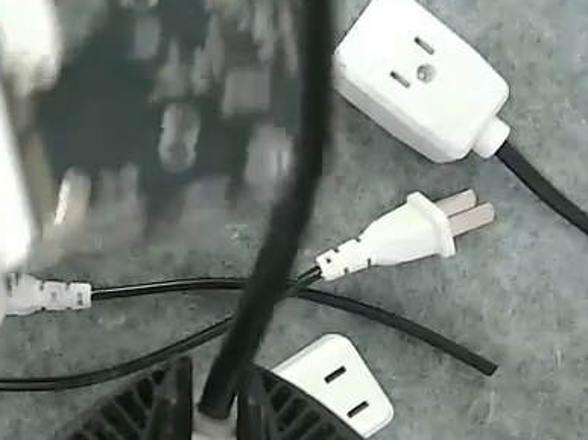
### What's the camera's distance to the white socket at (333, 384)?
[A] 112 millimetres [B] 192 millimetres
B

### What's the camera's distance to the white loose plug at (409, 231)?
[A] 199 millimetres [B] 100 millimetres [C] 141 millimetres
A

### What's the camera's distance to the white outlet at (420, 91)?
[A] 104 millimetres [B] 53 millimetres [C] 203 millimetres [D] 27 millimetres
C

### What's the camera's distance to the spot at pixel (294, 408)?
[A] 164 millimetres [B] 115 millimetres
B

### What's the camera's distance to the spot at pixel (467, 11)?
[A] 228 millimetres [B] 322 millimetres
A

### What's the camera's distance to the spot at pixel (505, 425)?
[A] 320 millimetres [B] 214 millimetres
B

